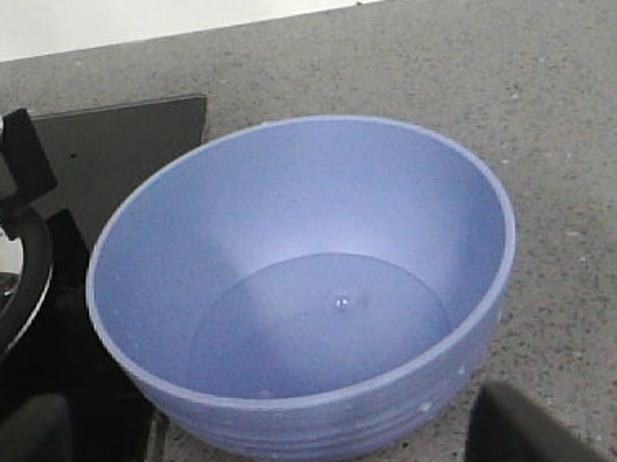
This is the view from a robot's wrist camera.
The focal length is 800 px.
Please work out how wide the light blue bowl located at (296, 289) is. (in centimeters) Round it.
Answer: 14
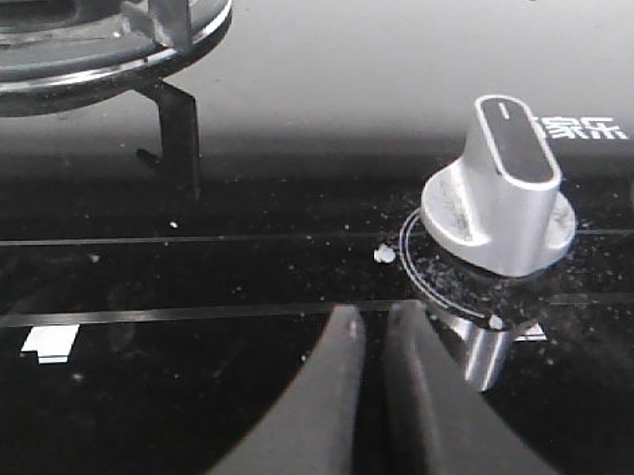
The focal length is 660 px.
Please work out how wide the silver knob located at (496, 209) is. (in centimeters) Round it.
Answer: 4
